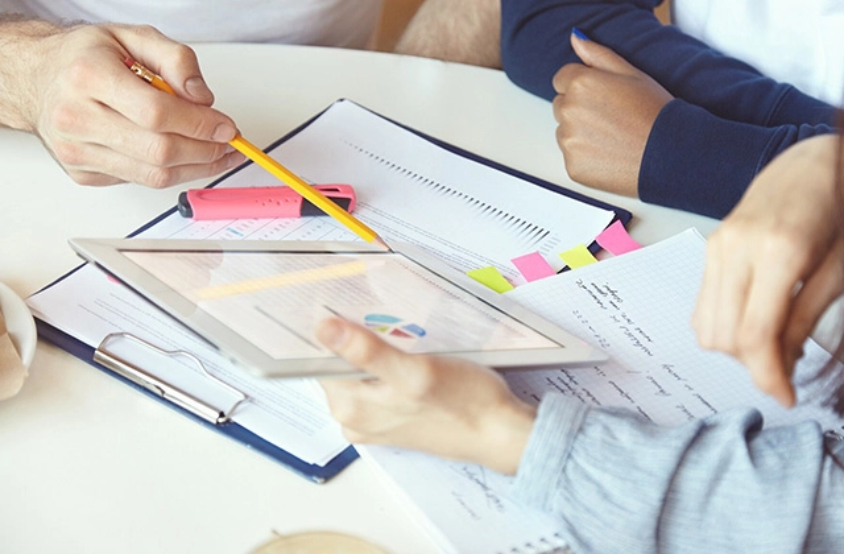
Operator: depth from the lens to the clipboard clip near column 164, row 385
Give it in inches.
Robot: 28.7
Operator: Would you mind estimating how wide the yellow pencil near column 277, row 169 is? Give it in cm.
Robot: 0.7
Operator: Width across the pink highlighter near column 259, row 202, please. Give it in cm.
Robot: 1.7
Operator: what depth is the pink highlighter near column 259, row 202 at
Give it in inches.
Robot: 33.5
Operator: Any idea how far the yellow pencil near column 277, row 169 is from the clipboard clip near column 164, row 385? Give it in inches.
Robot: 6.2
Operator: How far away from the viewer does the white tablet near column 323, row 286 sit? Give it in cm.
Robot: 73.3
